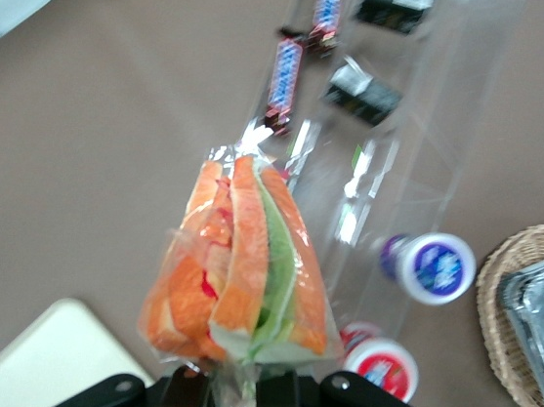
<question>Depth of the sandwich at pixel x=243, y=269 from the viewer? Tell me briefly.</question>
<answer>It's about 11.5 cm away.</answer>
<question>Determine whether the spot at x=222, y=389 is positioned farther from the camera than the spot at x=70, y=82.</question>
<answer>No.</answer>
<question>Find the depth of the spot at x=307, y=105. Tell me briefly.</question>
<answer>The spot at x=307, y=105 sits about 53.1 cm away.</answer>
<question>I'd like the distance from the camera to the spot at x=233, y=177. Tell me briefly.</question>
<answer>15.5 cm from the camera.</answer>
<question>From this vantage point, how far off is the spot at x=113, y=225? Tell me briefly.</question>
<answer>Approximately 53.5 cm.</answer>
